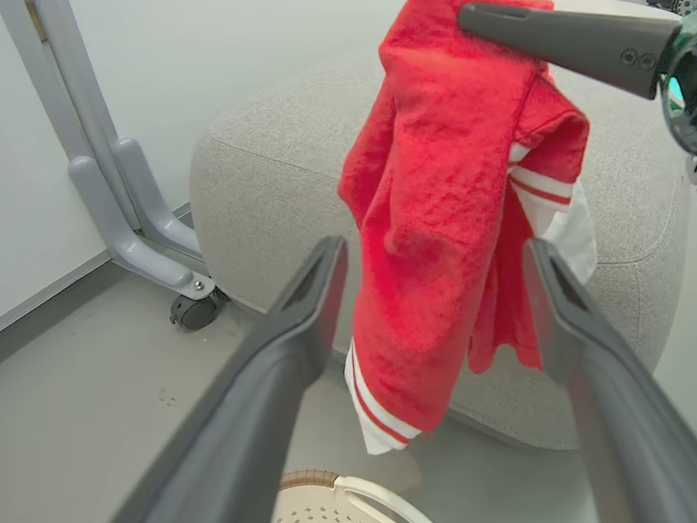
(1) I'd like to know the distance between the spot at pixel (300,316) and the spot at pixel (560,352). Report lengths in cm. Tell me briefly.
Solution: 4.9 cm or so.
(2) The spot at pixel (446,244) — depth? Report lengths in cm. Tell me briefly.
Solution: Maybe 16.6 cm.
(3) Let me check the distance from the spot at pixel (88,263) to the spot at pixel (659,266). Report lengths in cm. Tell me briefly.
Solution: 78.2 cm
